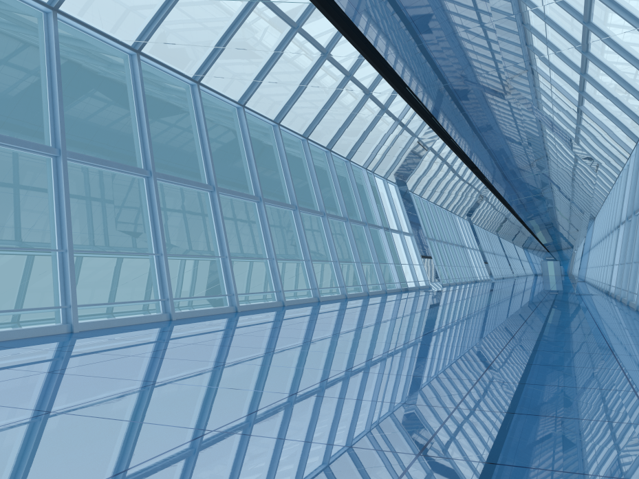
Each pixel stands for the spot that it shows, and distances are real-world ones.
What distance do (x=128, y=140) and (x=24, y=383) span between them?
44.1 m

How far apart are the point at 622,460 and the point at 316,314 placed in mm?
8278

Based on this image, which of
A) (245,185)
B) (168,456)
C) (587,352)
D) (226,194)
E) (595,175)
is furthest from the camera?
(245,185)

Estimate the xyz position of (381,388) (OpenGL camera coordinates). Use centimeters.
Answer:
(41, -93, -434)

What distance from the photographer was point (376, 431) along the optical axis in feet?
10.7

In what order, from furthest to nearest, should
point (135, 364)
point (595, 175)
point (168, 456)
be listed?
point (595, 175), point (135, 364), point (168, 456)

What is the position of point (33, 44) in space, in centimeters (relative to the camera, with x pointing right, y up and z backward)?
(-2572, 1687, -4991)

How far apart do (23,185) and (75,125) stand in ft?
20.6

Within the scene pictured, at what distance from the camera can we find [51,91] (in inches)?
325

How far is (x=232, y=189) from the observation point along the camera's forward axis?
39237 millimetres

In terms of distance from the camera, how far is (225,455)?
2.85m

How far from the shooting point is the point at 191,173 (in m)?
41.8

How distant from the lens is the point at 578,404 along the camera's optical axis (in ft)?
12.7

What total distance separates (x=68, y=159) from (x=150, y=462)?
6.54 meters

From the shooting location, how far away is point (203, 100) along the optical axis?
43.6 meters

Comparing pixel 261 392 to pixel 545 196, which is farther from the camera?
pixel 545 196

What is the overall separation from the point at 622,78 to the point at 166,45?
28.0ft

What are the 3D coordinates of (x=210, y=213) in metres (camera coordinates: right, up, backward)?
(-7.20, 1.73, -39.79)

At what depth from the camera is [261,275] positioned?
118 ft

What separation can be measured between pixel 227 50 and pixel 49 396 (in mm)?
6209

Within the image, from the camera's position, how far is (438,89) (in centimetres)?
966

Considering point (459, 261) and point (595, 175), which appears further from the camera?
point (459, 261)

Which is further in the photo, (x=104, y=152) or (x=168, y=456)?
(x=104, y=152)
